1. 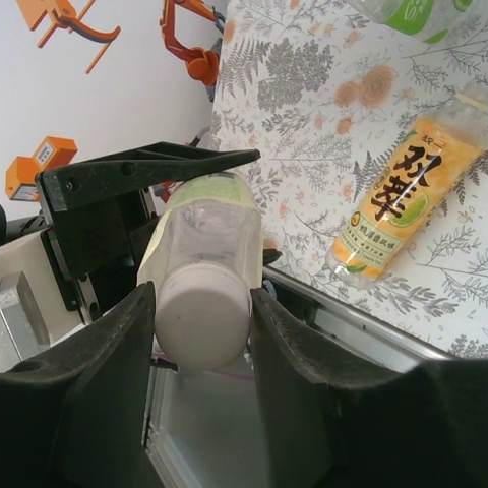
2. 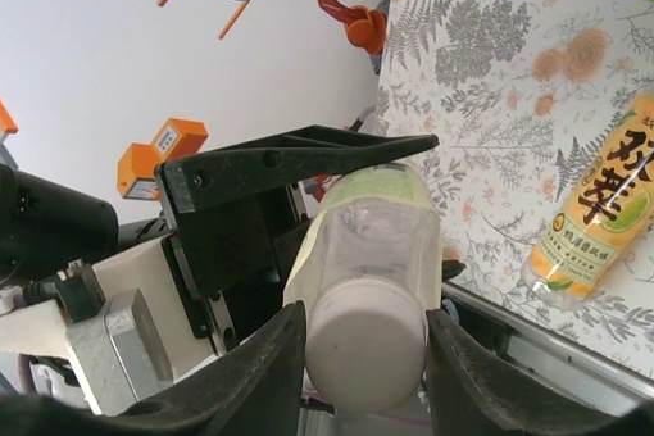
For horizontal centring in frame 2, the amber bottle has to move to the left.
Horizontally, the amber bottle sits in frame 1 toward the right.
